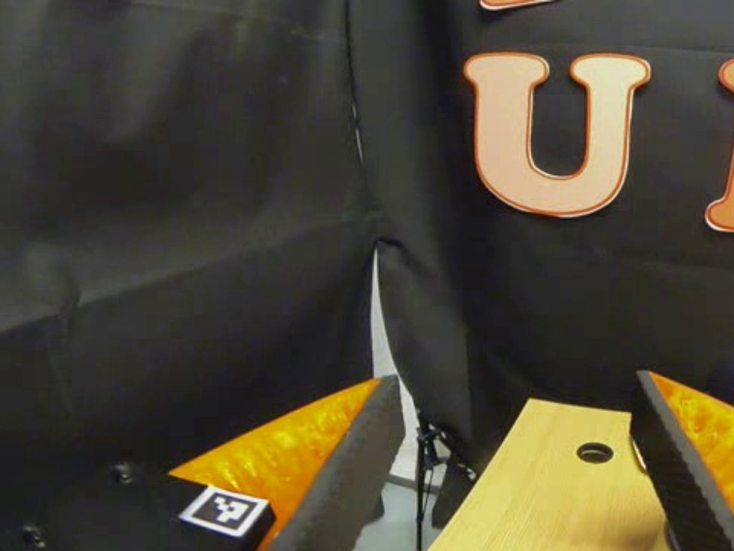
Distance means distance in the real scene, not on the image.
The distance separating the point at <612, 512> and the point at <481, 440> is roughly 66 cm.
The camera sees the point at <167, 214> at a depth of 61 cm.
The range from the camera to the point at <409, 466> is 134 cm.
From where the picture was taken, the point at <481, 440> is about 119 cm away.
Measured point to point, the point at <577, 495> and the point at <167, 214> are 70 cm apart.
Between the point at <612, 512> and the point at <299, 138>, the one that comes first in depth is the point at <612, 512>.
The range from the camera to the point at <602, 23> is 62 cm.
